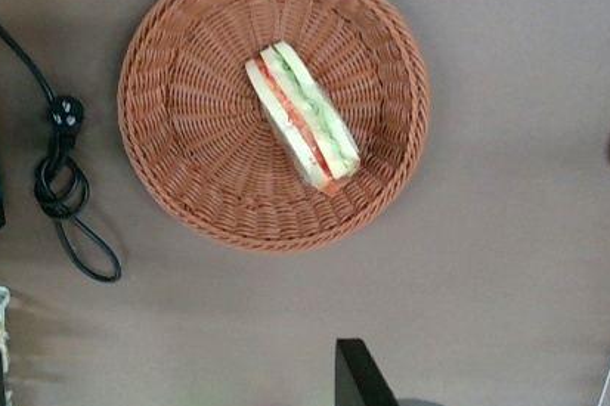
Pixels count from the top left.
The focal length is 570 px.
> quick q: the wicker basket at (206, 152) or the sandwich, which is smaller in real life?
sandwich
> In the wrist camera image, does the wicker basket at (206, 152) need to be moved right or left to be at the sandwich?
right
